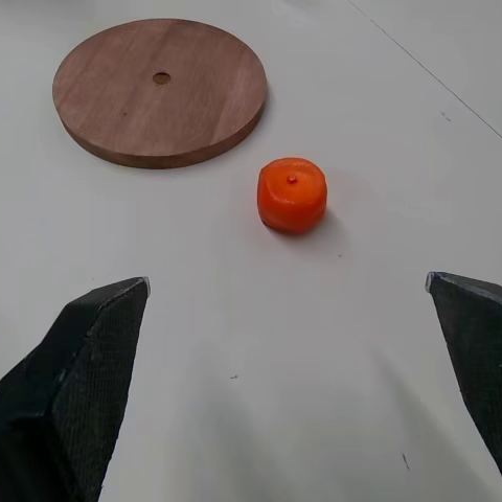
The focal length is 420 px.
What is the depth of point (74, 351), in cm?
6.4
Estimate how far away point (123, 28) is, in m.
0.30
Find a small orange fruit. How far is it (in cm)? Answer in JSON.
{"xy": [291, 183], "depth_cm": 21.3}
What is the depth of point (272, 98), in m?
0.29
